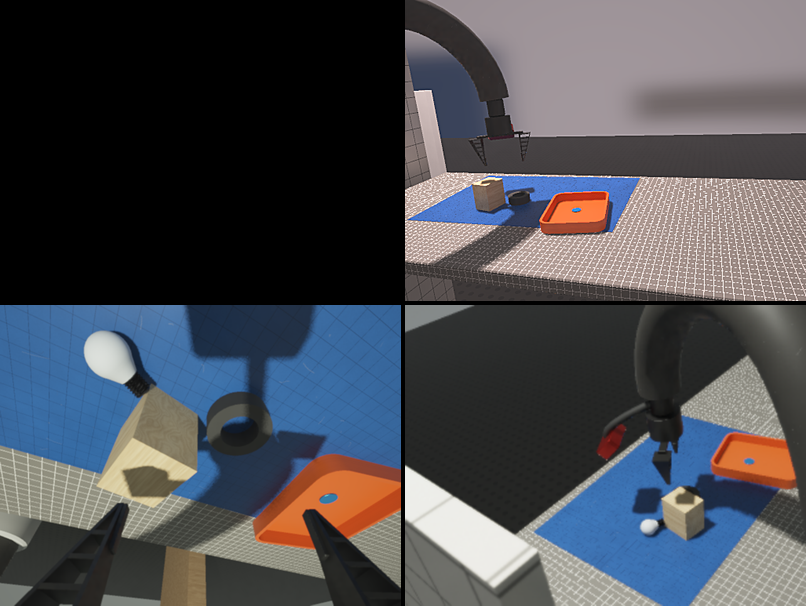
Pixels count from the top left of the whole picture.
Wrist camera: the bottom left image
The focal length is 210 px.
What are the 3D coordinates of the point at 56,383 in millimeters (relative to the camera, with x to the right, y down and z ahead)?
(-113, -57, 165)

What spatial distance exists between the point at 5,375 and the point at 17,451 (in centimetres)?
9.1

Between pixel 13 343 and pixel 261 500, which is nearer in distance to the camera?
pixel 13 343

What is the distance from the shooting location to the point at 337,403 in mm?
178

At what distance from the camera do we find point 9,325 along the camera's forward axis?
13.7cm

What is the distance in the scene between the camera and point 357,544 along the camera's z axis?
0.386 metres

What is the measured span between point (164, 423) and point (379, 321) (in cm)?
15.5

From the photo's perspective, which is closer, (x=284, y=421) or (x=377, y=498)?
(x=284, y=421)

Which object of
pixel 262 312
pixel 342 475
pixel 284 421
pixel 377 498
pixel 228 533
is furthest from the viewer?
pixel 228 533

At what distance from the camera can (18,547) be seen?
33.7 centimetres

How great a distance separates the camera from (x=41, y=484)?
25.7 centimetres

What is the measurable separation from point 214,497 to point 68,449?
0.578 ft

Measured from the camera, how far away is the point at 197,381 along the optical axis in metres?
0.165

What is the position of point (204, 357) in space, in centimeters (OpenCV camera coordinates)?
(0.2, -7.1, 15.2)

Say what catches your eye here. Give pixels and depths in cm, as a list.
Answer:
- block (153, 450): 12.5 cm
- tray (343, 512): 30.0 cm
- coin (328, 498): 27.0 cm
- bulb (114, 361): 12.8 cm

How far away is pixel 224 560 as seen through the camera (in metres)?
2.529

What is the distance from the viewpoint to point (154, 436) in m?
0.131

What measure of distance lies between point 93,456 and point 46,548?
8.975ft
